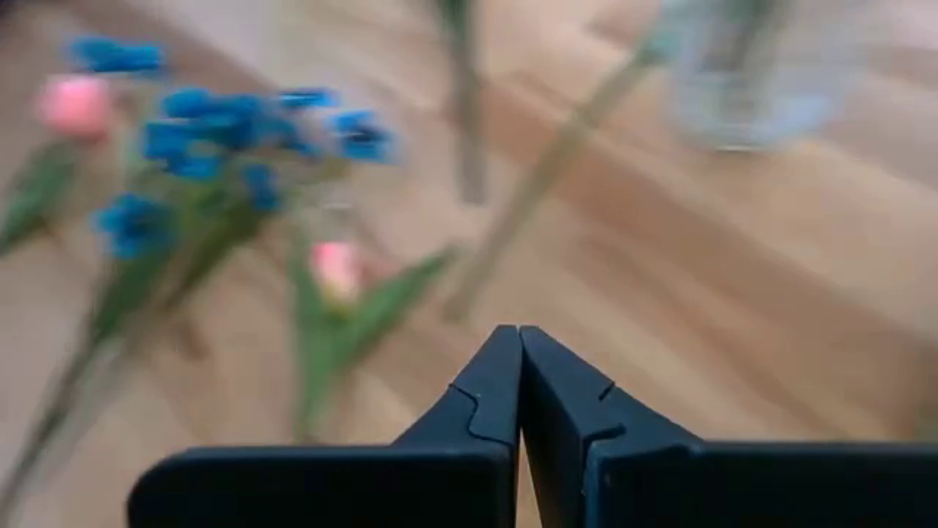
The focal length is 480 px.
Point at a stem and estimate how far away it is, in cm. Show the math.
Location: (620, 81)
Opposite edges: (444, 313), (645, 44)
Span in pixels = √((645 - 444)² + (313 - 44)²) = 336 px
Actual span ≈ 18.5 cm
Depth = focal length · actual span / span in pixels = 480 · 18.5 / 336 = 26.4 cm
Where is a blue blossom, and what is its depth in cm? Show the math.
Location: (135, 220)
Opposite edges: (125, 193), (146, 251)
Span in pixels = √((146 - 125)² + (251 - 193)²) = 62 px
Actual span ≈ 3.4 cm
Depth = focal length · actual span / span in pixels = 480 · 3.4 / 62 = 26.3 cm
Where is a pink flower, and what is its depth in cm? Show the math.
Location: (76, 109)
Opposite edges: (75, 75), (75, 138)
Span in pixels = 138 - 75 = 63 px
Actual span ≈ 4.7 cm
Depth = focal length · actual span / span in pixels = 480 · 4.7 / 63 = 35.8 cm
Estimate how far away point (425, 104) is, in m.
0.291
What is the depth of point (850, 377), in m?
0.193
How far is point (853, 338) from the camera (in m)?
0.197
